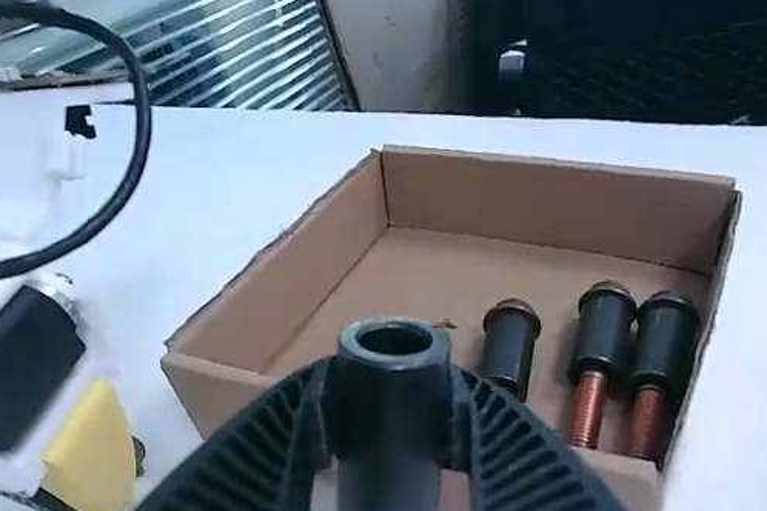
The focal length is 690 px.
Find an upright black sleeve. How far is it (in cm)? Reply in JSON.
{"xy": [390, 451], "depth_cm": 11.6}
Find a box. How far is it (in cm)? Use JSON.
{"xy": [302, 322], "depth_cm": 27.4}
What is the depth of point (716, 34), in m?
0.655
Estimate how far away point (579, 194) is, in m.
0.285
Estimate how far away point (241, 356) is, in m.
0.242
